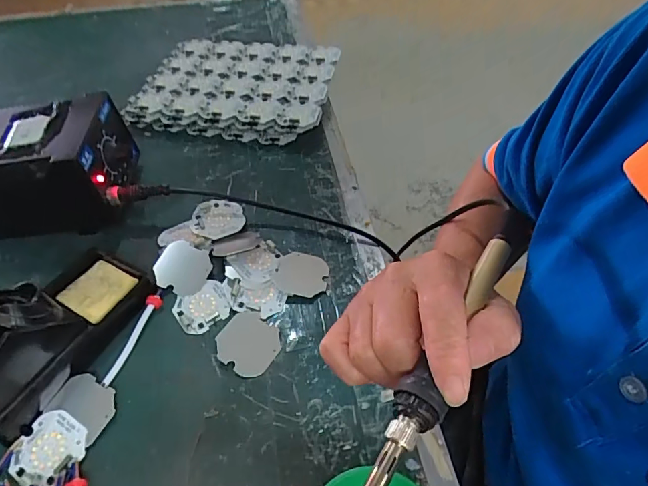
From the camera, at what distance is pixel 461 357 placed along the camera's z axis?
0.19m

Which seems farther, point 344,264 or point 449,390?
point 344,264

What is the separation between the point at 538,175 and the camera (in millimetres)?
328

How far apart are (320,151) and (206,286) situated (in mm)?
221

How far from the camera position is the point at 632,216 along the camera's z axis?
23.1 cm

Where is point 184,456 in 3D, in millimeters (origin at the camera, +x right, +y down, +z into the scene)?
(-96, 148, 305)

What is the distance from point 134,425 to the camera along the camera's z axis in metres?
0.32

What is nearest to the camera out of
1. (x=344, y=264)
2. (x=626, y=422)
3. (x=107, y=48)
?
(x=626, y=422)

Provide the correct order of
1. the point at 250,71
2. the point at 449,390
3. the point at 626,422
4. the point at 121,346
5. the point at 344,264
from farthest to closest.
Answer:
1. the point at 250,71
2. the point at 344,264
3. the point at 121,346
4. the point at 626,422
5. the point at 449,390

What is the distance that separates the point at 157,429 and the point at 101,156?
25.9 cm

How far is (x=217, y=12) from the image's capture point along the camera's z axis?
769mm

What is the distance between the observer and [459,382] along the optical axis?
0.18 meters

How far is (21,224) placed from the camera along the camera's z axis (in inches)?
16.86

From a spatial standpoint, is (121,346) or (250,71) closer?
(121,346)

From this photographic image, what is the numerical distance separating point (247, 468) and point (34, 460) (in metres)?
0.15

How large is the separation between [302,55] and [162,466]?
0.52 m

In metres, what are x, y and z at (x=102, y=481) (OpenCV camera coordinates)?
(-0.149, 0.161, 0.298)

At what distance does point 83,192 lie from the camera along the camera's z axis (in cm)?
40.9

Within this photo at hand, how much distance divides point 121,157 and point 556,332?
40.9cm

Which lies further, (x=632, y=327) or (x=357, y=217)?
(x=357, y=217)

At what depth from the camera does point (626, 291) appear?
0.23 metres

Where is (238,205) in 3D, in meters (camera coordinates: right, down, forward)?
(-0.087, -0.039, 0.451)

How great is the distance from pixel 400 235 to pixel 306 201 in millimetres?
1029
